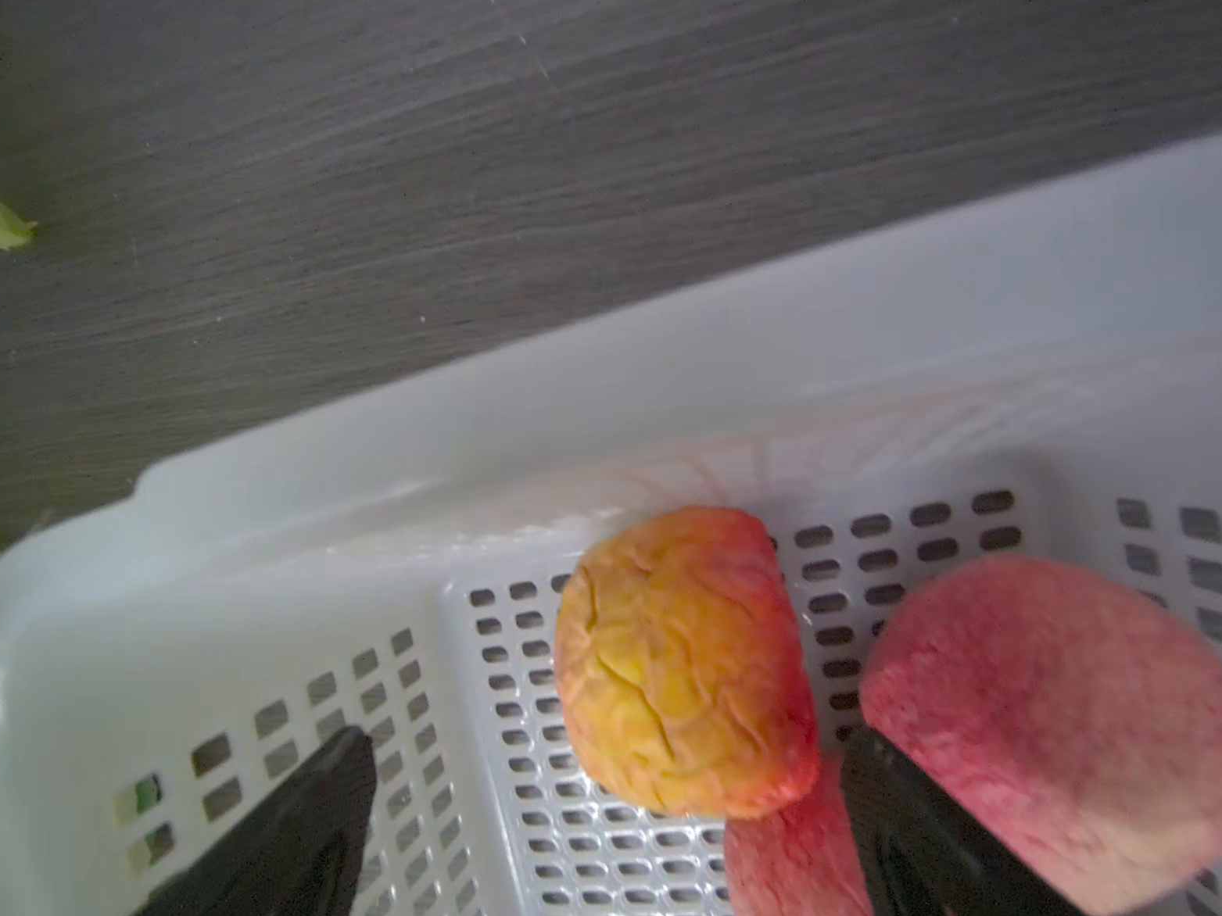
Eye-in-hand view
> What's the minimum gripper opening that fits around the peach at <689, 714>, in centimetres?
5.4 centimetres.
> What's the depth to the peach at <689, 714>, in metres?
0.105 metres.
